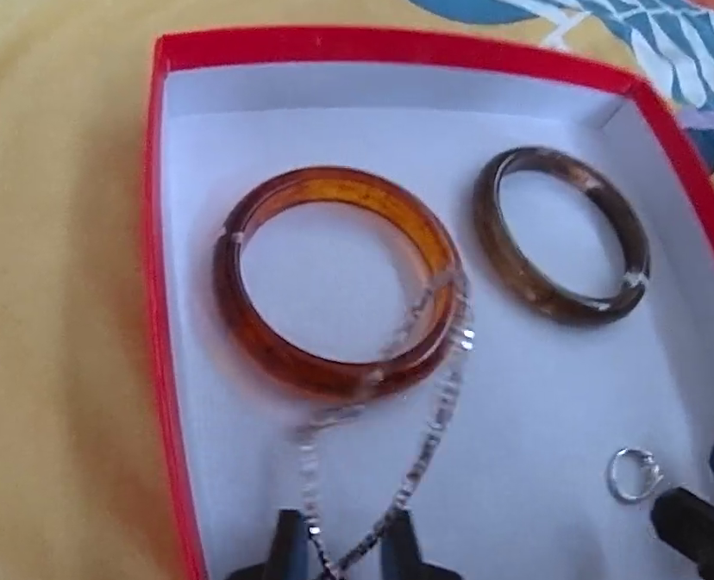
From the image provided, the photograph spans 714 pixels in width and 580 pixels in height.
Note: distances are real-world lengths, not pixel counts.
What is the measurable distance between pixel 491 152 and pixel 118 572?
190 mm

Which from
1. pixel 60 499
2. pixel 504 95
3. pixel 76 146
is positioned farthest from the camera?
pixel 504 95

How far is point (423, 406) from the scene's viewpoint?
0.486 feet

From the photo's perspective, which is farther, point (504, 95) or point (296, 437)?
point (504, 95)

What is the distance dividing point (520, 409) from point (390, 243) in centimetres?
6.6

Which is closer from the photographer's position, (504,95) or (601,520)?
(601,520)

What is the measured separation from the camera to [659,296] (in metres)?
0.19

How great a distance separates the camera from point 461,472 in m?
0.14

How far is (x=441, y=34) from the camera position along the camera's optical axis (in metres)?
0.18

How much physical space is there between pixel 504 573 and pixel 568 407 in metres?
0.06

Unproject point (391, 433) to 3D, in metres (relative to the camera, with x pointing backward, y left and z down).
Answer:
(-0.143, -0.010, 0.039)

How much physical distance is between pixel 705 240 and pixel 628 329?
56mm

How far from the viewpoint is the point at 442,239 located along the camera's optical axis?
0.544 ft

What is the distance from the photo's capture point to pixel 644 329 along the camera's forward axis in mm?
182

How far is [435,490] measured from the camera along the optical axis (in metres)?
0.14

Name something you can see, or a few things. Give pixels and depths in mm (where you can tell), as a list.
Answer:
- dark brown bangle [563,234]
- yellow patterned bedspread [7,152]: 158 mm
- amber bangle [339,282]
- silver chain necklace [421,463]
- red box [179,342]

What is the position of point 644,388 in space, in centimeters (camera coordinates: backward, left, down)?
(-17.1, -10.5, 3.2)

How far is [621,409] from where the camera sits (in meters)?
0.16
